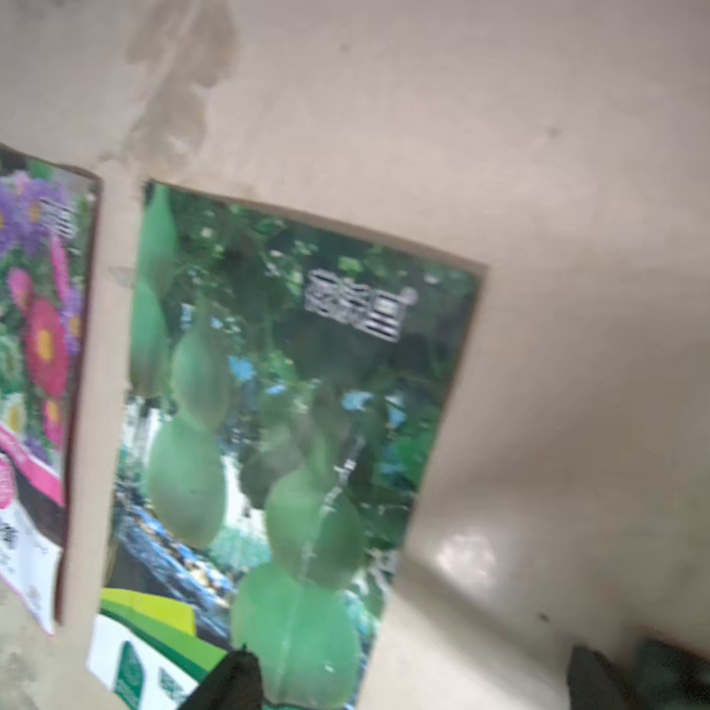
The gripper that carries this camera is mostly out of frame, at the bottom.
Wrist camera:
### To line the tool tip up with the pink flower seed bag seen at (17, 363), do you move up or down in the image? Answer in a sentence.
To point right at the pink flower seed bag seen at (17, 363), the image-frame shift for the gripper is up.

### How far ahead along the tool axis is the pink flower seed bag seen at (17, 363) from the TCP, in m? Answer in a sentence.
To be level with the pink flower seed bag seen at (17, 363), the gripper must still advance 0.120 m.

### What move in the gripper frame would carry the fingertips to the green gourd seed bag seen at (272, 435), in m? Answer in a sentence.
The hand-frame displacement from the fingertips to the green gourd seed bag seen at (272, 435) is 0.040 m to the left, 0.024 m up and 0.054 m forward.

